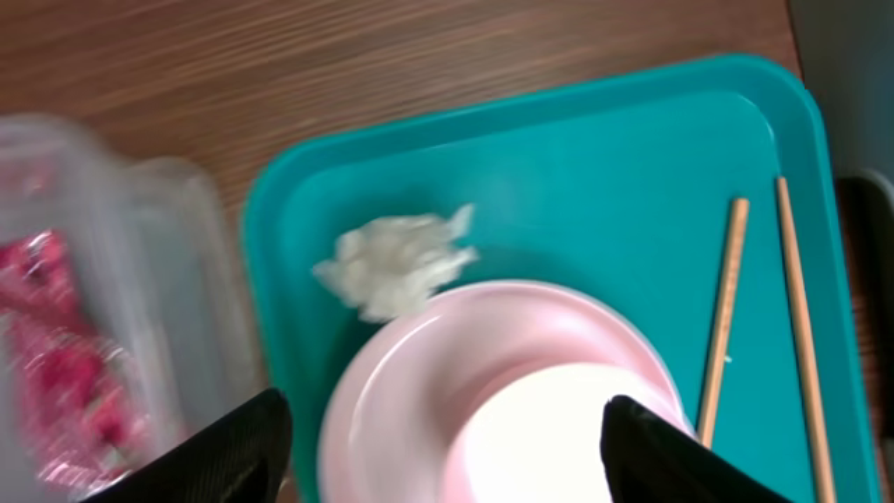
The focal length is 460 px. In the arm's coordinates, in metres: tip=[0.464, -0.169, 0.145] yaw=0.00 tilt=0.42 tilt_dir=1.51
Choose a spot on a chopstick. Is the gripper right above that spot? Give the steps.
Chopstick: pixel (824, 481)
Going straight down, the gripper lands at: (439, 311)
Error right in the image ≈ 0.218 m
Error up in the image ≈ -0.098 m
Image right, in the arm's axes = (cos(yaw), sin(yaw)) = (cos(0.00), sin(0.00)) = (1.000, 0.000)
Image up, in the arm's axes = (-sin(yaw), cos(yaw)) = (0.000, 1.000)
Move = error right · image right + error up · image up = 0.218 · (1.000, 0.000) + (-0.098) · (0.000, 1.000) = (0.218, -0.098) m
Goal = tip + move = (0.464, -0.169) + (0.218, -0.098) = (0.682, -0.267) m
Distance to move = √(0.218² + (-0.098)²) = 0.239 m
Lined up (within 0.02 m)? 0.239 ≥ 0.02, so no
